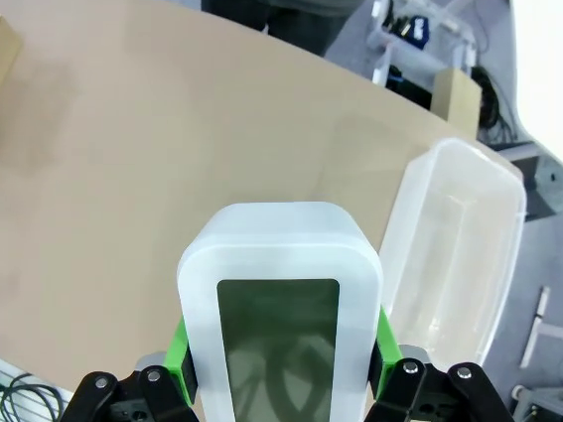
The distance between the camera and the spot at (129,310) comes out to 17.6 inches.
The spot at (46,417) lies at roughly 20.3 inches from the camera.
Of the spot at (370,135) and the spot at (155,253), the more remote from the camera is the spot at (370,135).
